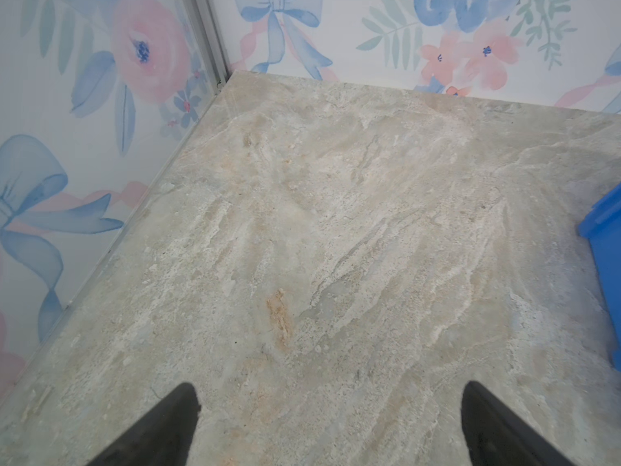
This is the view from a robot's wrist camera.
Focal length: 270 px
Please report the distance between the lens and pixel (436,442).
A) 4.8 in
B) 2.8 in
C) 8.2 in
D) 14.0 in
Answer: C) 8.2 in
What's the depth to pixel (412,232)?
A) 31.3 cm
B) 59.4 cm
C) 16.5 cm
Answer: A) 31.3 cm
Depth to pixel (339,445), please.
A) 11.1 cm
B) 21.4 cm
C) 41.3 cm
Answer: B) 21.4 cm
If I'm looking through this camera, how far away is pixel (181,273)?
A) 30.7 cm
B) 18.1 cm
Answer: A) 30.7 cm
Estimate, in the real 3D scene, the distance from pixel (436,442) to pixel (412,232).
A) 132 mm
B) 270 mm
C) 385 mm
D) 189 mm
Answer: D) 189 mm
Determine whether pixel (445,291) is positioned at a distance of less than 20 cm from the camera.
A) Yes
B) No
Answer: B) No
